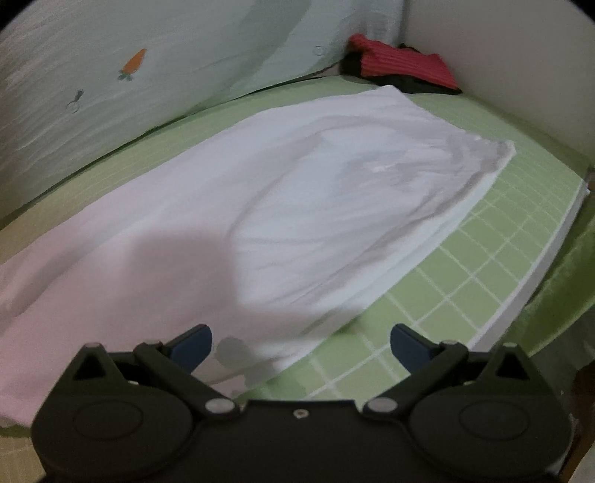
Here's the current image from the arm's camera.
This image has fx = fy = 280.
- Depth to the green checked mat at [465, 282], please. Answer in centimetres.
= 21.6
- Between the white garment at [298, 208] and the red cloth at [402, 67], what's closest to the camera?
= white garment
- Checking: how far is the white garment at [298, 208] from the red cloth at [402, 67] (centimetres)?
= 54.5
- Roughly how far is the green checked mat at [465, 282] from the spot at pixel [400, 146] in the actual scene (centimetres)?
= 22.6
- What's the 3D distance the spot at pixel [425, 206] to the spot at pixel [393, 117] (centimetres)?
= 22.9
- Is the spot at pixel [68, 302] nearer to the point the photo was taken from than the spot at pixel [393, 117]? Write 1 for yes and 0 for no.
= 1
- How far into the scene is the spot at pixel [376, 237], counting from the camera (centimetres)?
= 25.1
- What distance separates the spot at pixel [400, 146] from the camera (centimetres)?
= 35.3
